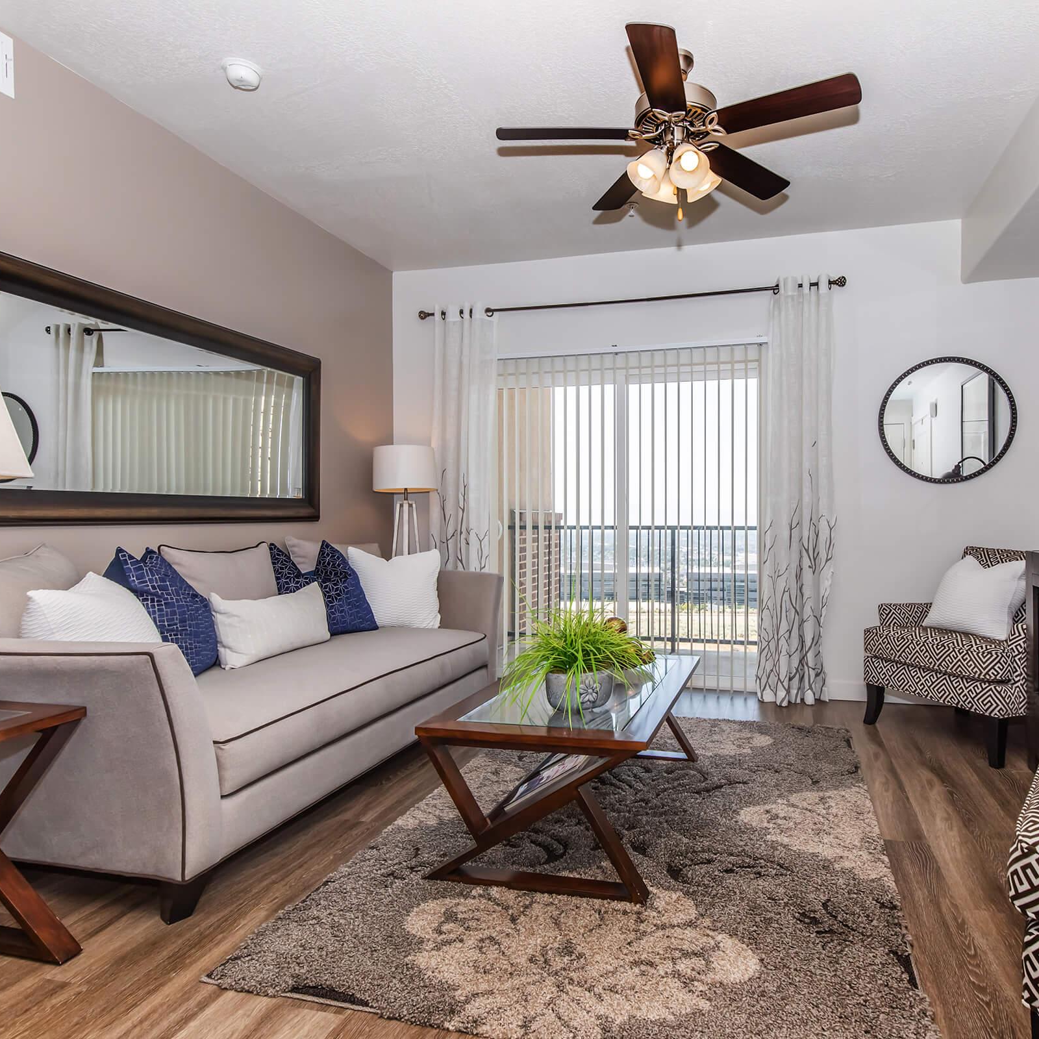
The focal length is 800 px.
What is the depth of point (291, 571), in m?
3.471
